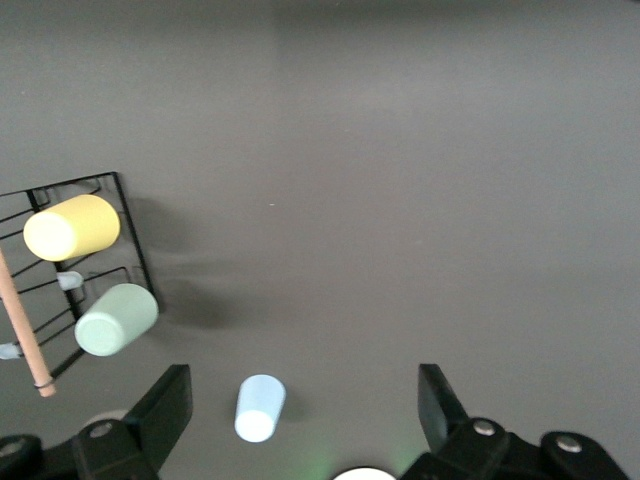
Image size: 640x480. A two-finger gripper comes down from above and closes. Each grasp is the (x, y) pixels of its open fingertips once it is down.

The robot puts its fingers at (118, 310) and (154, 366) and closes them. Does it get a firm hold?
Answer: No

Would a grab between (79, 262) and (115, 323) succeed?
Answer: No

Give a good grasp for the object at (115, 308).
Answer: [[88, 298], [140, 344]]

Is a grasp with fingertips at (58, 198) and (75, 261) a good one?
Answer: Yes

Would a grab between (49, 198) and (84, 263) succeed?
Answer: Yes

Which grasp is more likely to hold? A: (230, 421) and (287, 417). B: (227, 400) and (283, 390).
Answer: A

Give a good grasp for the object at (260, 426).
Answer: [[231, 408], [283, 418]]

